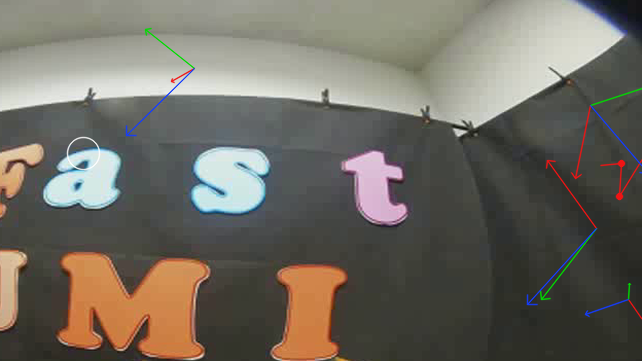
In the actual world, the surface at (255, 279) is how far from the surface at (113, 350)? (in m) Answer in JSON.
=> {"result_m": 0.350}
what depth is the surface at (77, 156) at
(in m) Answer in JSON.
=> {"result_m": 0.651}
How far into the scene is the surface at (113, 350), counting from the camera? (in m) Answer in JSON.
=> {"result_m": 0.496}
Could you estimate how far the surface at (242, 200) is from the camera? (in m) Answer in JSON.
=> {"result_m": 0.716}
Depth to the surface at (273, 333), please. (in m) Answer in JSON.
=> {"result_m": 0.606}
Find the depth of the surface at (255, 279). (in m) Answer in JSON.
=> {"result_m": 0.644}
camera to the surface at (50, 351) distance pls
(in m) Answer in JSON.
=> {"result_m": 0.447}
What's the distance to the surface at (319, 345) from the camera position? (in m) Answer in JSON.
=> {"result_m": 0.625}
